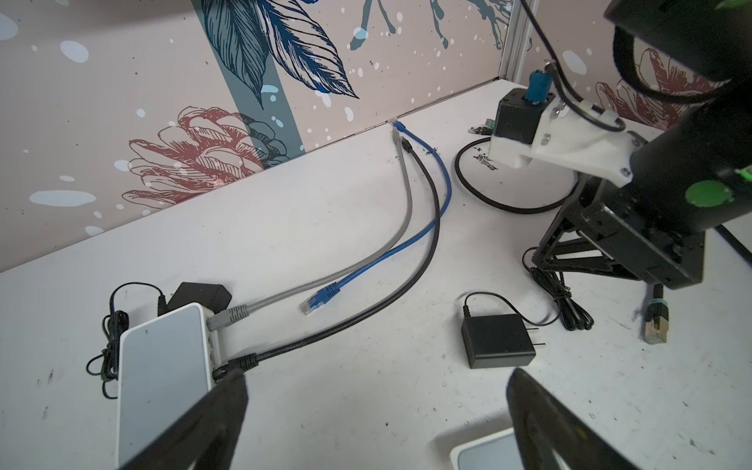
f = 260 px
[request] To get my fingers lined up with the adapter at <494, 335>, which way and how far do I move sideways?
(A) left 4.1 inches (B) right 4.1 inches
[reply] B
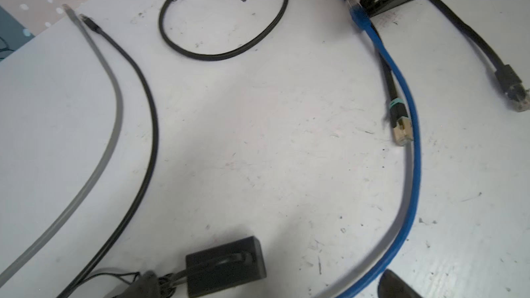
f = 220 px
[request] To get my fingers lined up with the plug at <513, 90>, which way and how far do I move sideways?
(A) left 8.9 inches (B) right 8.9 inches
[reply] B
